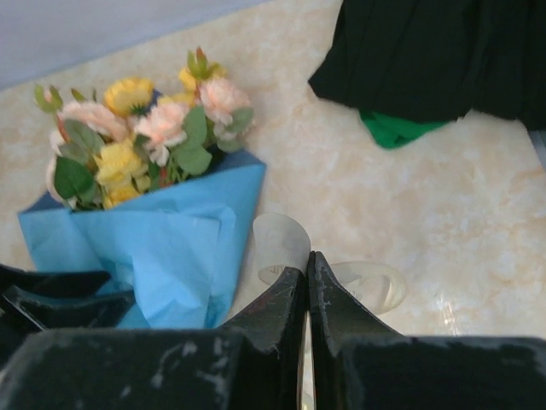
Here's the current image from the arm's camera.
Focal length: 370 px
> Drag the yellow bloom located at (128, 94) horizontally toward the nearest side edge of the frame. Which of its sides is at the front, left or right?
left
> If the yellow bloom were moved to the opposite side of the gripper, would it then be to the left of the gripper from the camera's view?
no
